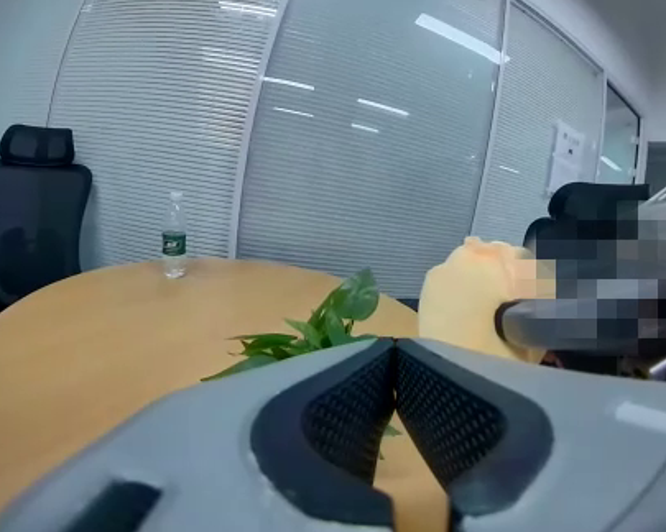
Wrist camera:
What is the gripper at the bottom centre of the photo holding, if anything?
Nothing
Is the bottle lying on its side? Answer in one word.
No
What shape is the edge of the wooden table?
Curved and rounded
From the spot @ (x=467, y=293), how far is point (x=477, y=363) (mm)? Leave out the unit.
78
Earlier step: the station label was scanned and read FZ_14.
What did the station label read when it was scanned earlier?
The station label read FZ_14.
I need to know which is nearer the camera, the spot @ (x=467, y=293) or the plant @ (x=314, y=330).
spot @ (x=467, y=293)
